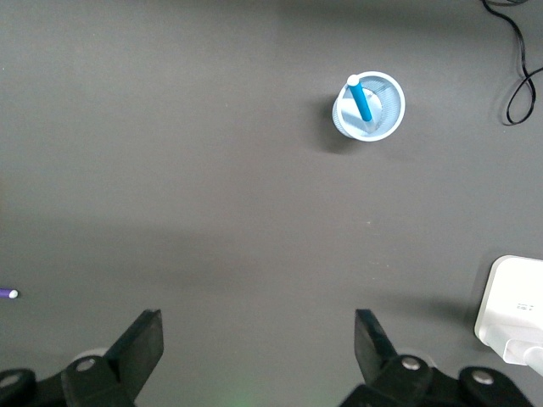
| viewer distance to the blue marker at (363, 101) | 0.44 m. |
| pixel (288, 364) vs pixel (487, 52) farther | Pixel (288, 364). |
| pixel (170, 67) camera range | 0.53 m. |
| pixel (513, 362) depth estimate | 0.52 m. |
